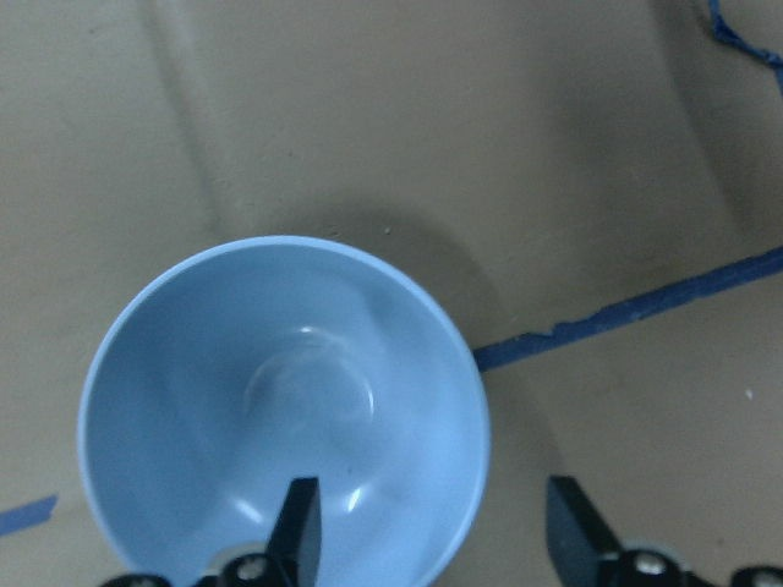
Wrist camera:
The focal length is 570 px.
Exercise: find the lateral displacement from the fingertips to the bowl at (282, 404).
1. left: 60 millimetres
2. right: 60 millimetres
1.
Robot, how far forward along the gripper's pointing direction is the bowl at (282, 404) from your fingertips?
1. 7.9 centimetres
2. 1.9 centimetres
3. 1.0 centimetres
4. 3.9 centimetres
1.
